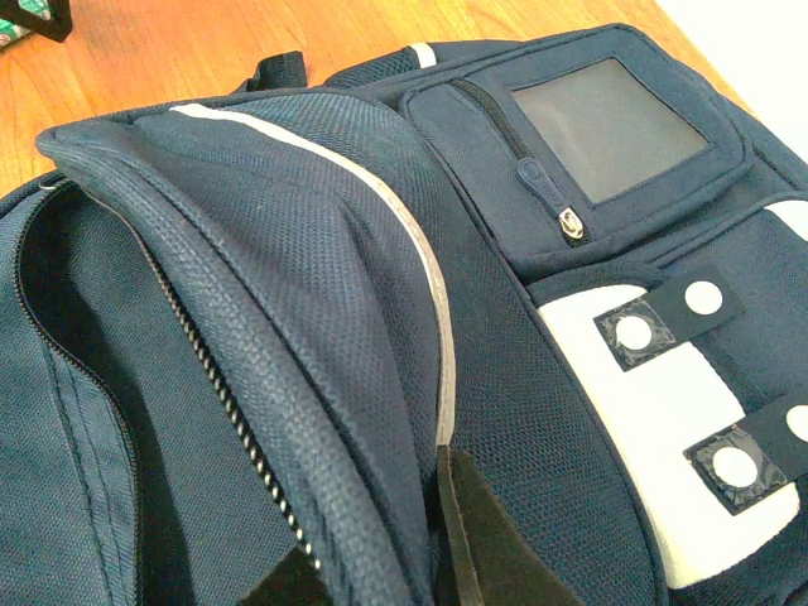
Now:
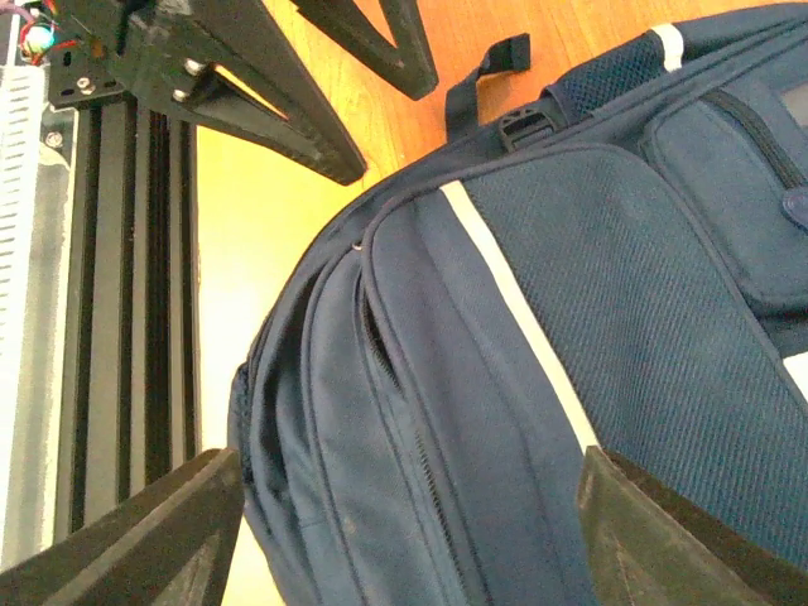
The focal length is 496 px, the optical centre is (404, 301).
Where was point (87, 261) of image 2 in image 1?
out of view
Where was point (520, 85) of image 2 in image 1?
hidden
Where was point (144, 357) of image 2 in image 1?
out of view
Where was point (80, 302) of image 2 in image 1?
out of view
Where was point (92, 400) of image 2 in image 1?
out of view
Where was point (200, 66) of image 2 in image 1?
out of view
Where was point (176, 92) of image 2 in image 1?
out of view
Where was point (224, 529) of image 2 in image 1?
on the gripper
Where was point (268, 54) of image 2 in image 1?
out of view
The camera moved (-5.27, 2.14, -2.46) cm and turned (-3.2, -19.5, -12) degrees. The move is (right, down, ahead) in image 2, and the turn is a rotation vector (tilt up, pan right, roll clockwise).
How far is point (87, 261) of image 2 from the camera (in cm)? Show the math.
In image 1: out of view, so can't triangulate
Depth: about 34.3 cm
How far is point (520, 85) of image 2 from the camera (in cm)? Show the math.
In image 1: hidden, so can't triangulate
Depth: about 37.5 cm
